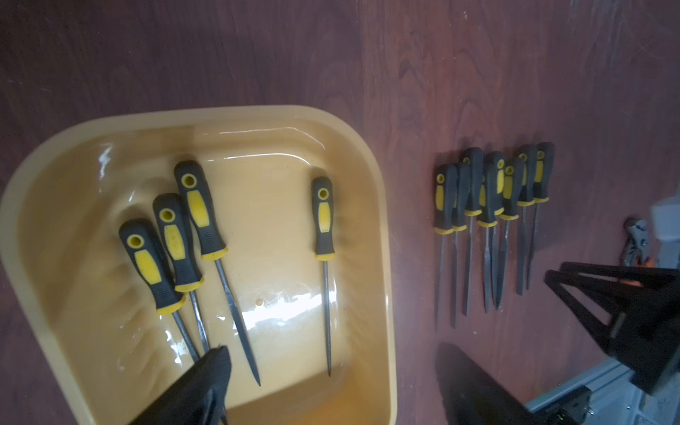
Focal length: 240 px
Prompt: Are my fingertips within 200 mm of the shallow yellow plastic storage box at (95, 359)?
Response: yes

